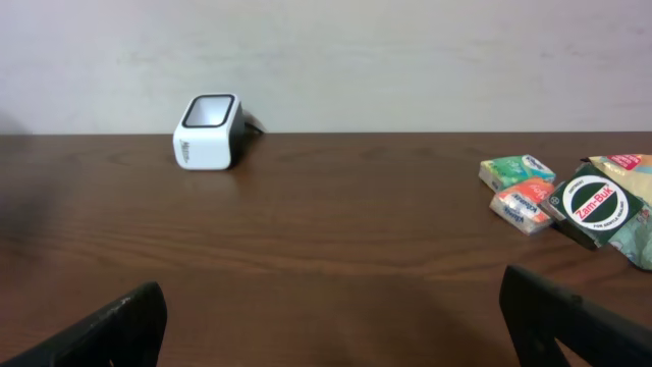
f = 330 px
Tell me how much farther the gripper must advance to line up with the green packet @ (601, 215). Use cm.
20.9 centimeters
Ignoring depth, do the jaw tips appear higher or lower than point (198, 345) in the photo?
higher
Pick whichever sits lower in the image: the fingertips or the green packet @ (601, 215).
the fingertips
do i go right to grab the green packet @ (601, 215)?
yes
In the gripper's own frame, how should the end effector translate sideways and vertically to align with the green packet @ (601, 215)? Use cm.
27.2 centimeters right / 9.2 centimeters down
